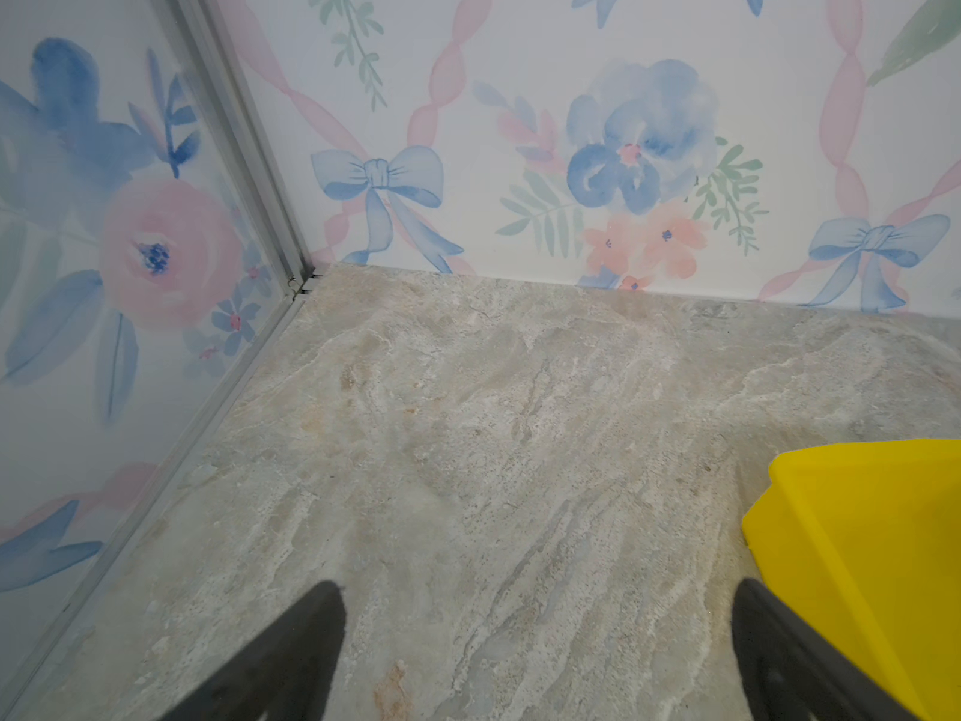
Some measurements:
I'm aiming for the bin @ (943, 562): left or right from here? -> Right, as far as I can tell.
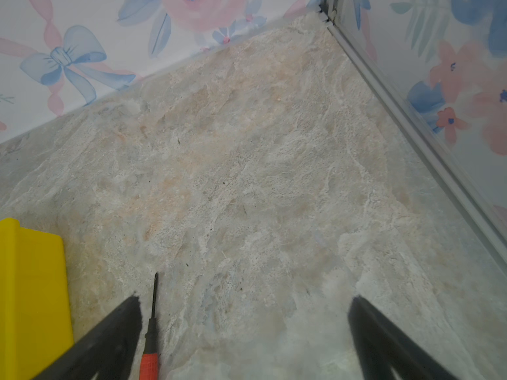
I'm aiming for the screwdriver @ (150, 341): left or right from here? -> Left, as far as I can tell.
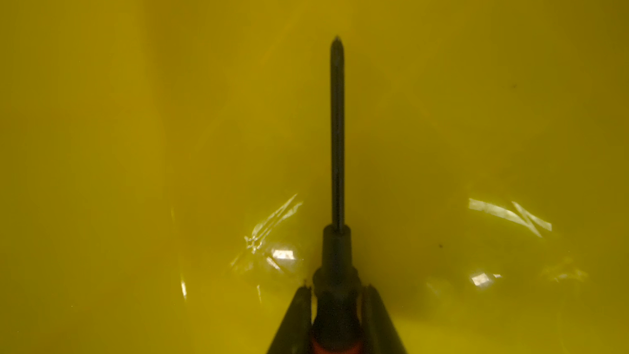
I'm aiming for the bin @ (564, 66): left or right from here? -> Right, as far as I can tell.
